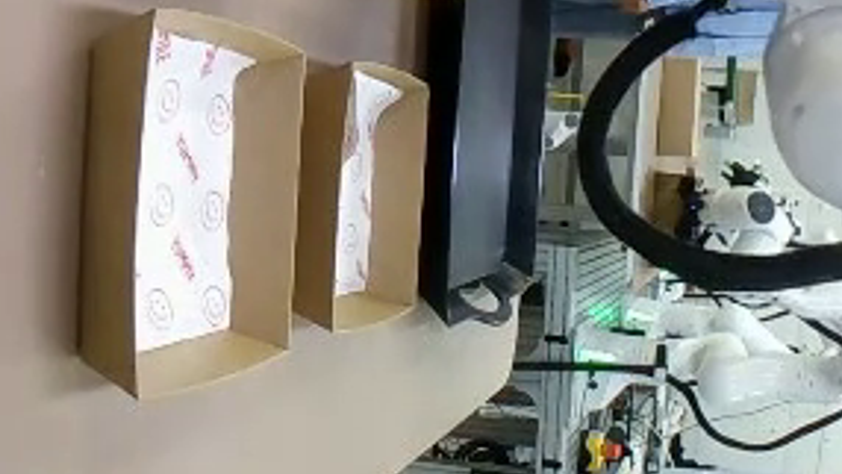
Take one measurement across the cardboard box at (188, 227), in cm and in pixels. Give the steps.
True span ≈ 15.5 cm
Edges: (179, 389), (200, 15)
Apparent span = √((200 − 179)² + (389 − 15)²) = 375 px
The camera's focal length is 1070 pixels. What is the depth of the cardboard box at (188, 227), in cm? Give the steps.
Depth = focal length × true span ÷ apparent span = 1070 × 15.5 ÷ 375 = 44.2 cm
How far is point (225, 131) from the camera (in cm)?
46.8
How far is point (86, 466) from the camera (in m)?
0.386
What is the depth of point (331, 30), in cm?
57.1
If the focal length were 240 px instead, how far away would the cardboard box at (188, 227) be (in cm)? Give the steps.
Depth = focal length × true span ÷ apparent span = 240 × 15.5 ÷ 375 = 9.9 cm
